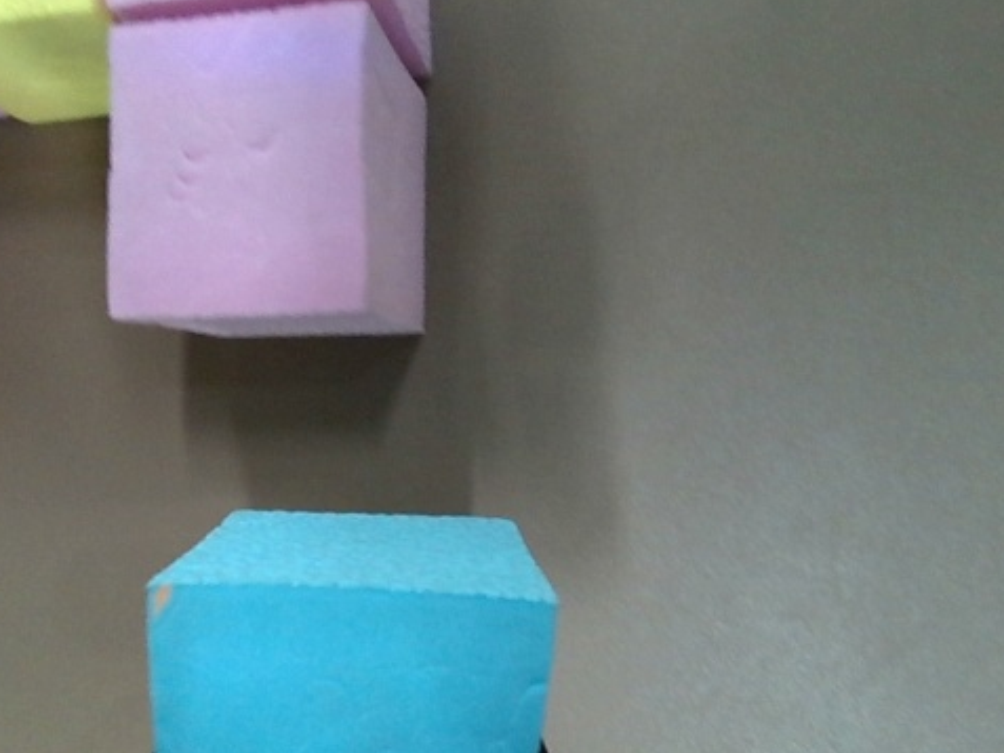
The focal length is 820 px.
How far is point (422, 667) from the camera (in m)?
0.112
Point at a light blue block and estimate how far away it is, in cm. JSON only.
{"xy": [350, 665], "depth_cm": 11.2}
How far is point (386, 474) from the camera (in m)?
0.226
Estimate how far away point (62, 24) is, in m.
0.178
